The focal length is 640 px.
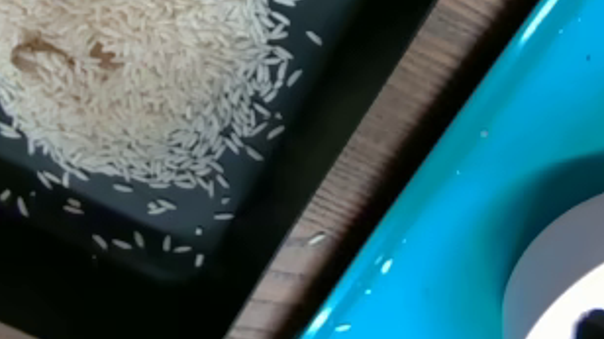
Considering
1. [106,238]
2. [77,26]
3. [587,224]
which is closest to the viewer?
[77,26]

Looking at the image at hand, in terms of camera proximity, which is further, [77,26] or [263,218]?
[263,218]

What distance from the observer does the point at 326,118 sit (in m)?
0.20

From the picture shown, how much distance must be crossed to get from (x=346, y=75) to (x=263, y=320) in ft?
0.35

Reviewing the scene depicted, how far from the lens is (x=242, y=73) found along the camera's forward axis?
7.96 inches

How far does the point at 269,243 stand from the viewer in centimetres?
19.7

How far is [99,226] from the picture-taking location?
9.00 inches

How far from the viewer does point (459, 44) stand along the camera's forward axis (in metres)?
0.20

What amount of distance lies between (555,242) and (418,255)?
0.05 m

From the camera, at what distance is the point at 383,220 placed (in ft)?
0.70

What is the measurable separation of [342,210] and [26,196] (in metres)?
0.11

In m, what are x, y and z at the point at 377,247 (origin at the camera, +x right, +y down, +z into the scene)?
(0.025, 0.026, 0.220)

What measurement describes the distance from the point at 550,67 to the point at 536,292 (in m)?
0.07

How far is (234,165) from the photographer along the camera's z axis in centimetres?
21.8

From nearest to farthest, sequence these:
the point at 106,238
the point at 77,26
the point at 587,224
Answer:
the point at 77,26
the point at 587,224
the point at 106,238

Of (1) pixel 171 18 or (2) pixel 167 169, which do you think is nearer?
(1) pixel 171 18

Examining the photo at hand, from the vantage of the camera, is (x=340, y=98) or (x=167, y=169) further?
(x=167, y=169)

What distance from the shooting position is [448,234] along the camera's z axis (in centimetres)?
23.0

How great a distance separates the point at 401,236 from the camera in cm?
22.9

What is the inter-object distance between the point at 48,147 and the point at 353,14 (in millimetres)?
112

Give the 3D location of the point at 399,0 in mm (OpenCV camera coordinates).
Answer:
(28, -48, 180)

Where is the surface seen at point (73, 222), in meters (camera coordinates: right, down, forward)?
(-0.082, 0.019, 0.228)

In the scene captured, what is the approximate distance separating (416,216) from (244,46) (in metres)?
0.08
